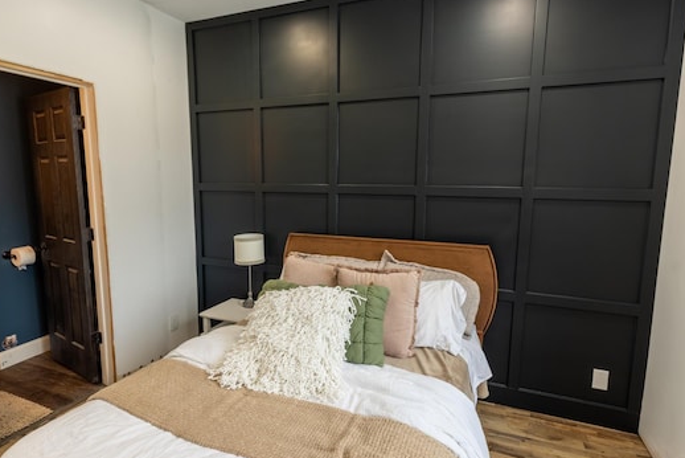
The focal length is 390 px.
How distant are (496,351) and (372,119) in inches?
70.2

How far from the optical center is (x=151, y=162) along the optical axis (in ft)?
9.86

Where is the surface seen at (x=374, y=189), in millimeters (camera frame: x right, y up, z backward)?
(229, 276, -2745)

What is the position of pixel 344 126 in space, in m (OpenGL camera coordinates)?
(0.01, 0.74, -2.79)

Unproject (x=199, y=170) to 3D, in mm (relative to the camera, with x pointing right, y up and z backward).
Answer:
(-1243, 509, -3346)

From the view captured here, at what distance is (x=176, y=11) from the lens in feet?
9.77

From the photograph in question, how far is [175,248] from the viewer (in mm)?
3259

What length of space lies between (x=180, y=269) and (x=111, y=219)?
2.50 ft

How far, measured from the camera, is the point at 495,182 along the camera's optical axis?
2470mm

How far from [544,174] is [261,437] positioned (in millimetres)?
2108

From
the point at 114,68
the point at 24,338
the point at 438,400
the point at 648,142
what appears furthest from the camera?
the point at 24,338

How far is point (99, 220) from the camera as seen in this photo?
266 centimetres

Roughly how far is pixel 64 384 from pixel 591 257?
3.72 metres

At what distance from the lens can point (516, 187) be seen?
2419 mm

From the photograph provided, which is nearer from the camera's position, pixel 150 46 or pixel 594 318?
pixel 594 318

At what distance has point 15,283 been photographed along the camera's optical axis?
316cm

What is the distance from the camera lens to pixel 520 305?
8.12 ft

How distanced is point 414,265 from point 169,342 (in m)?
2.20

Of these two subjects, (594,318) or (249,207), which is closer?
(594,318)

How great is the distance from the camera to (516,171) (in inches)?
95.2

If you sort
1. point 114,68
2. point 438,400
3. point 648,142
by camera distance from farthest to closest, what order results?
point 114,68 > point 648,142 > point 438,400

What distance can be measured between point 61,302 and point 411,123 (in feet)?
9.88
